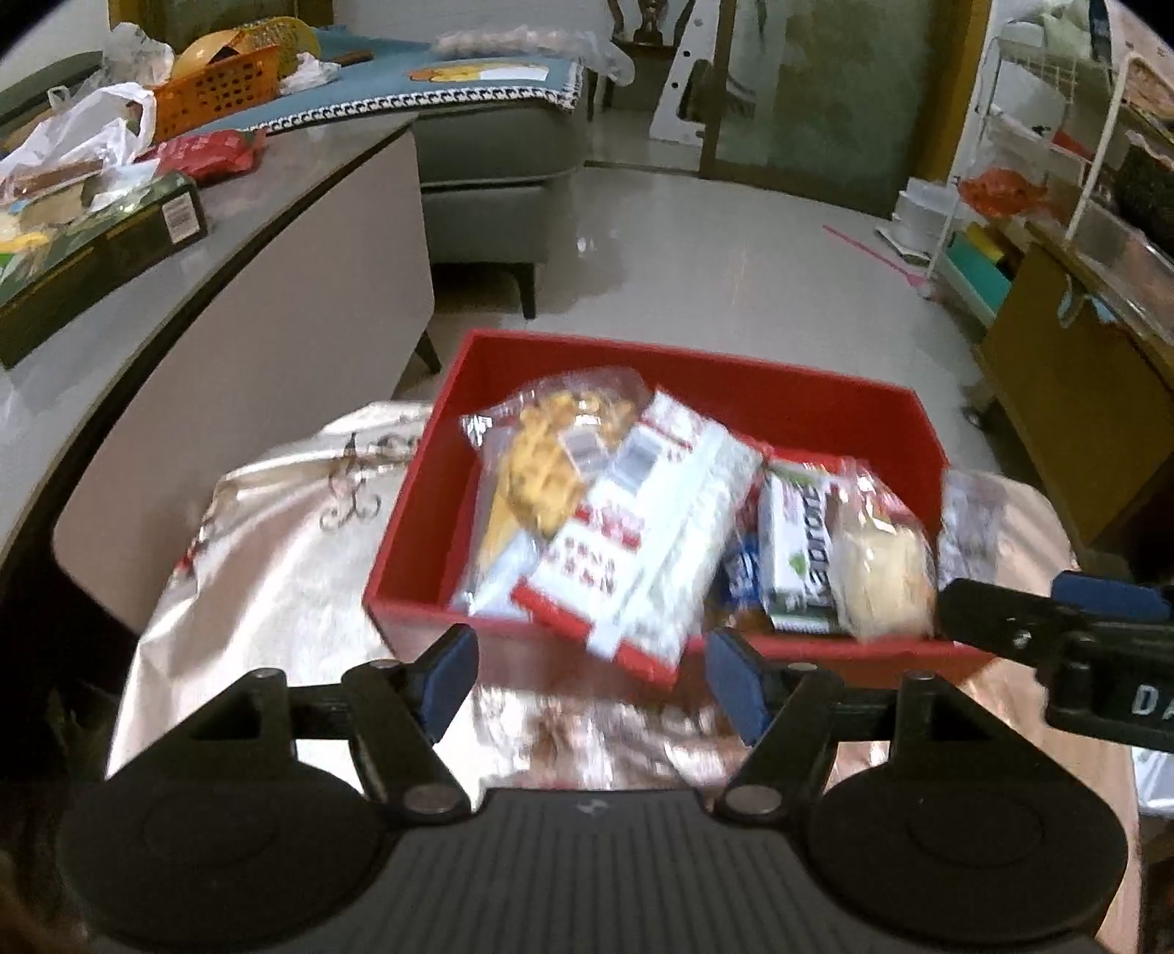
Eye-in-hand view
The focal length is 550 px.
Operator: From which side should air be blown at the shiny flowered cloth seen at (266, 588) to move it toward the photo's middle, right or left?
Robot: Left
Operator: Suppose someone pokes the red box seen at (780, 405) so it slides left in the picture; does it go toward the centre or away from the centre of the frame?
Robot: Toward the centre
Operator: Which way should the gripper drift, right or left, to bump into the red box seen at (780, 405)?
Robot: Right
